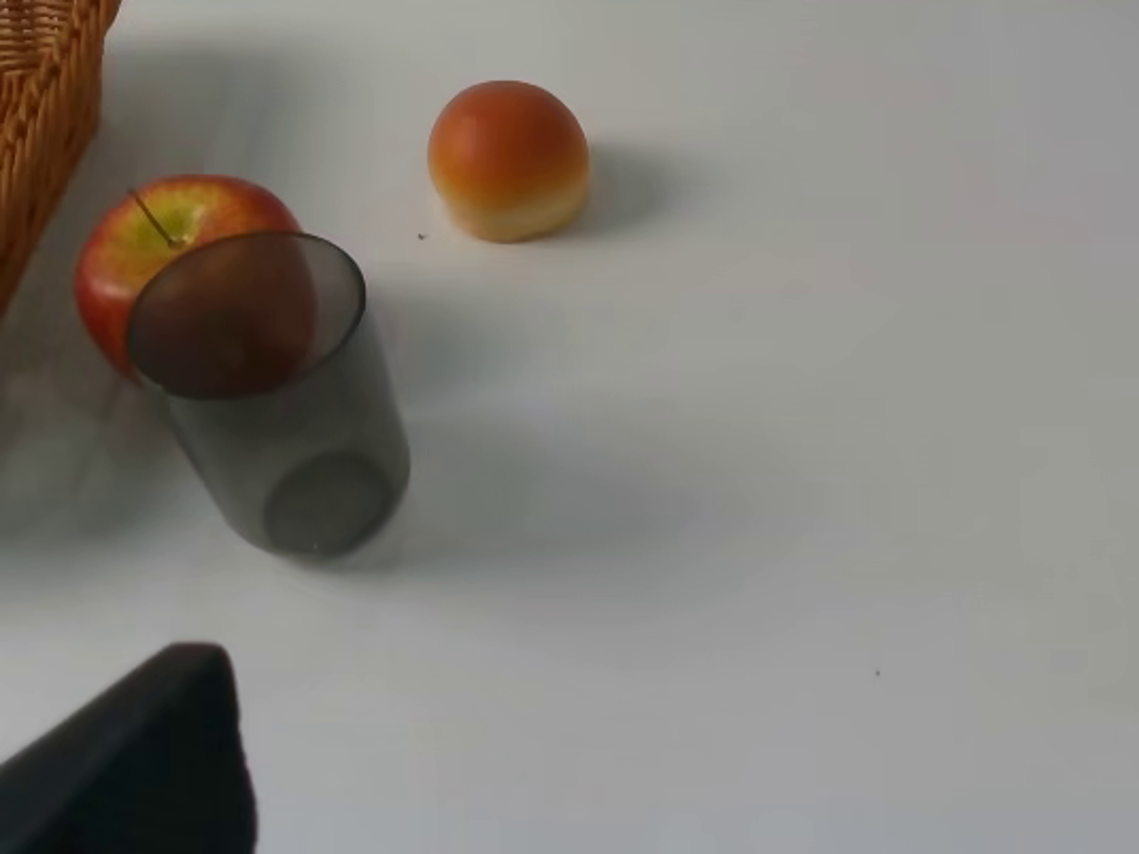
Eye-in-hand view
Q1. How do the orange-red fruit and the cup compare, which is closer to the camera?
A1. cup

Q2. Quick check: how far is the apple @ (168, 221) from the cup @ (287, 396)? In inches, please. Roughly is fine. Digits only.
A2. 5

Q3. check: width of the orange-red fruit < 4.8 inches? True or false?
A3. true

